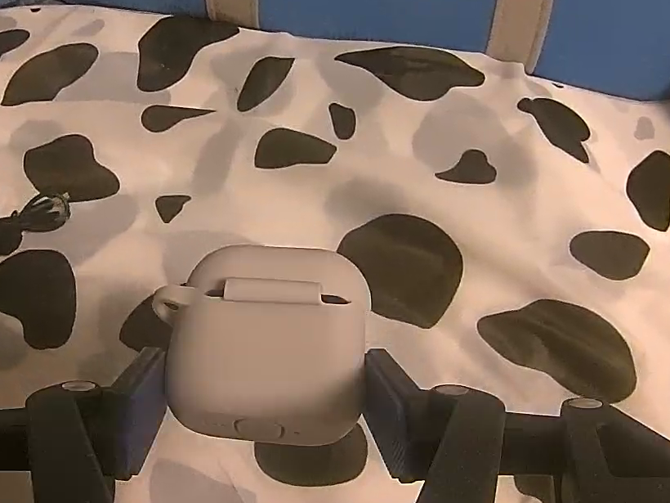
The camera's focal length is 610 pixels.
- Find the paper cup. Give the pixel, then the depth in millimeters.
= Not in this picture
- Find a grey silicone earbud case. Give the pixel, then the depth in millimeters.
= (265,344), 132 millimetres
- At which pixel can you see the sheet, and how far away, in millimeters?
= (560,221), 317 millimetres
